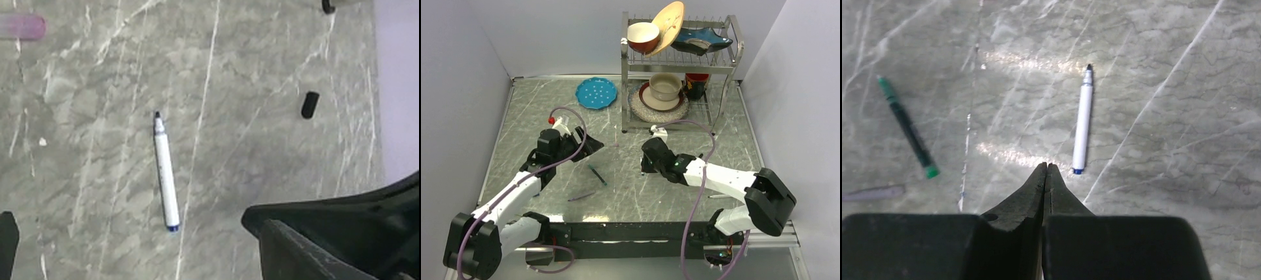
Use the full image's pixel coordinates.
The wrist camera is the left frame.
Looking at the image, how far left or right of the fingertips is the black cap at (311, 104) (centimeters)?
16.7 centimeters to the right
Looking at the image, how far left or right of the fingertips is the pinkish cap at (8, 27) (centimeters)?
7.3 centimeters to the left
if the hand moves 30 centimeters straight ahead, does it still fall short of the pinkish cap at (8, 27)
no
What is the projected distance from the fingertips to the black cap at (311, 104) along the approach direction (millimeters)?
315 millimeters
